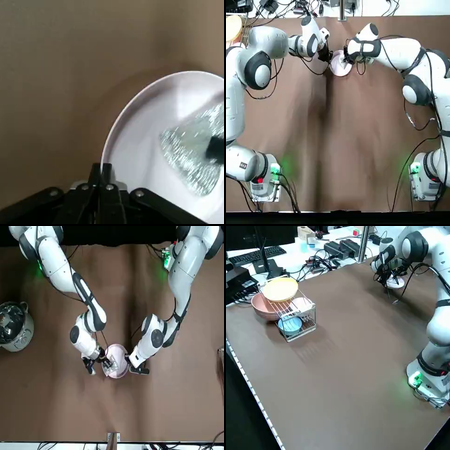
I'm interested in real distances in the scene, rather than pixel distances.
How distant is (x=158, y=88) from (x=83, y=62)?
2.72 inches

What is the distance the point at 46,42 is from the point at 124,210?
13.0 centimetres

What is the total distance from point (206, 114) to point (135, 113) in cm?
7.9

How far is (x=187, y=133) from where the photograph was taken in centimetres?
18.5

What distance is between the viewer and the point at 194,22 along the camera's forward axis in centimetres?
18.3

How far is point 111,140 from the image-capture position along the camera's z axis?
15.4 cm

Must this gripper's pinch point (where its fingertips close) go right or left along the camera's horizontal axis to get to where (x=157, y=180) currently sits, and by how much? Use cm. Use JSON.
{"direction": "right", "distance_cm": 5.3}

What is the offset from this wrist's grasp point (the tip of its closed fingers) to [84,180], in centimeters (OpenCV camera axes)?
(-1.7, 0.8, 0.4)

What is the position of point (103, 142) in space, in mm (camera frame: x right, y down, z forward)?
(-7, 27, 165)

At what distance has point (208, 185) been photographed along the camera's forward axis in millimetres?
195

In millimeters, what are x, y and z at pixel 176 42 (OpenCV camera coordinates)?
(64, -68, 179)

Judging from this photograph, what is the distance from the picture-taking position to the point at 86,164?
0.162m

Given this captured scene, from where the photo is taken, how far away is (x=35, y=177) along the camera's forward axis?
149 millimetres

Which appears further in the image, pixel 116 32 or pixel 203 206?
pixel 203 206

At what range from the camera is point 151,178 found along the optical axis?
176 millimetres

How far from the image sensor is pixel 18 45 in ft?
0.449

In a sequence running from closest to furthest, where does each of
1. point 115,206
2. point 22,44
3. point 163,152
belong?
point 115,206
point 22,44
point 163,152

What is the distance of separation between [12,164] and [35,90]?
6.2cm

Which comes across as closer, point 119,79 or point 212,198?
point 119,79

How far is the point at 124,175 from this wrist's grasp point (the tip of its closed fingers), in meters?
0.021

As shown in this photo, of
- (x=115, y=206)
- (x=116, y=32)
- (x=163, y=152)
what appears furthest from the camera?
(x=163, y=152)

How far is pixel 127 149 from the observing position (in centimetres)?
16.5

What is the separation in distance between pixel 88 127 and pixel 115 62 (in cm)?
6.2

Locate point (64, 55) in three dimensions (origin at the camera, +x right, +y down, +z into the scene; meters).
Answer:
(-0.039, -0.046, 0.148)

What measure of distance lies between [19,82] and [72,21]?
0.211 ft

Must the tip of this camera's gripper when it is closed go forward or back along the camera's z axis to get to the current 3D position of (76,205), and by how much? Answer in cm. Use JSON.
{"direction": "back", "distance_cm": 7.0}
